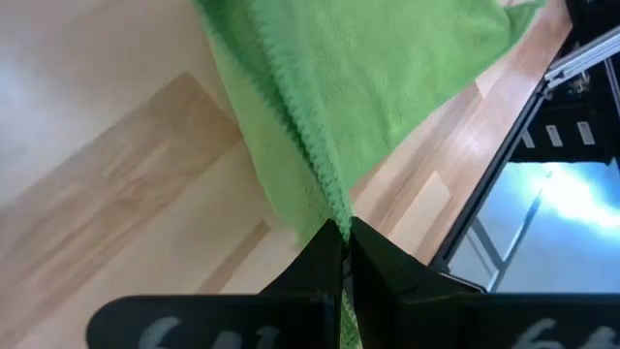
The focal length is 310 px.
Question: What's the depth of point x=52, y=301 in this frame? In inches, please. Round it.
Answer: The depth is 5 inches.

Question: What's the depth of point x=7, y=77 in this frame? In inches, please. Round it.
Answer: The depth is 5 inches.

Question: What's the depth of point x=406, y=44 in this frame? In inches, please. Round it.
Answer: The depth is 9 inches.

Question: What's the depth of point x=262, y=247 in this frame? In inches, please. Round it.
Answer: The depth is 7 inches.

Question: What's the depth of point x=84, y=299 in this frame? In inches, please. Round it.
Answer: The depth is 6 inches.

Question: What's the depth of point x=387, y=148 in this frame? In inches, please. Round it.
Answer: The depth is 9 inches.

